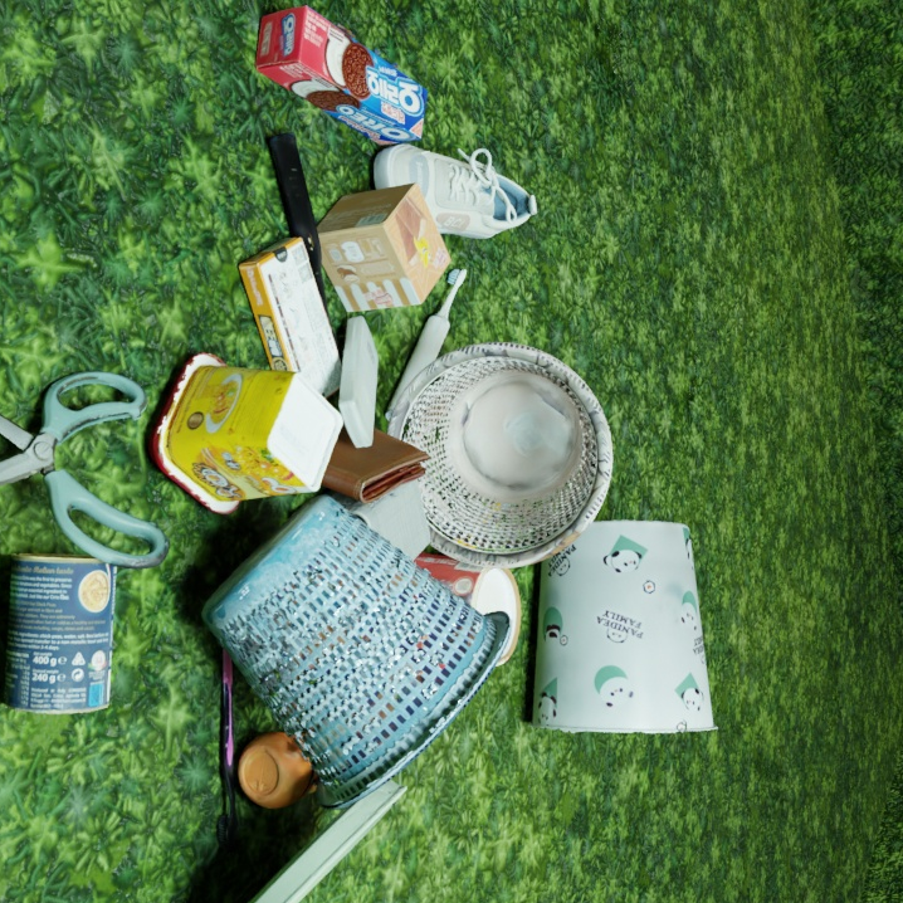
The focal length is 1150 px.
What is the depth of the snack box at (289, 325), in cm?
108.8
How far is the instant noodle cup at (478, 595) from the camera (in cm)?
122.6
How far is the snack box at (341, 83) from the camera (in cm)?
113.1
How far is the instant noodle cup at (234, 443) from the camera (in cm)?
96.5
